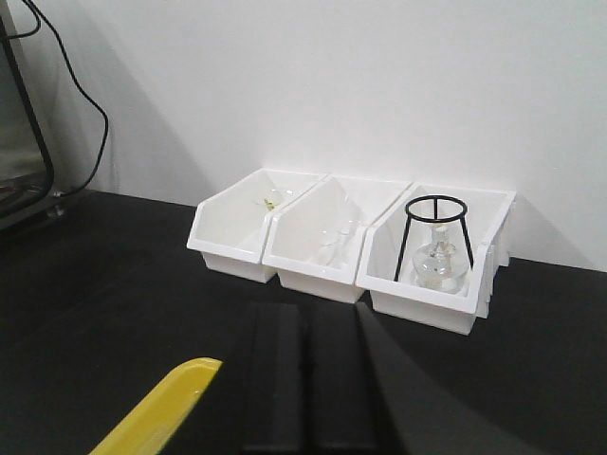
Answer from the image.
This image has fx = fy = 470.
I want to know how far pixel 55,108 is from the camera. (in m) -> around 1.237 meters
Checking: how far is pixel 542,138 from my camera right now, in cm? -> around 65.0 centimeters
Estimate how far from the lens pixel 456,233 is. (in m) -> around 0.632 meters
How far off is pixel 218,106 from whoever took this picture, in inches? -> around 36.9 inches
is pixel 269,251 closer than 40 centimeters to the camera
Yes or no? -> no
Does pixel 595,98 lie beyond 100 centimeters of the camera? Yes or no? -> no
